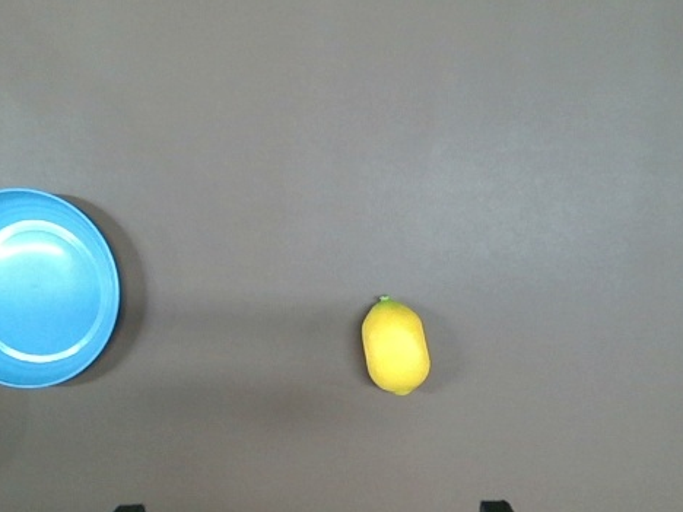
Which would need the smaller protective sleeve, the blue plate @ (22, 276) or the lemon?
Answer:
The lemon
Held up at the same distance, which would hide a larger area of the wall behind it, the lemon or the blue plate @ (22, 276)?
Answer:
The blue plate
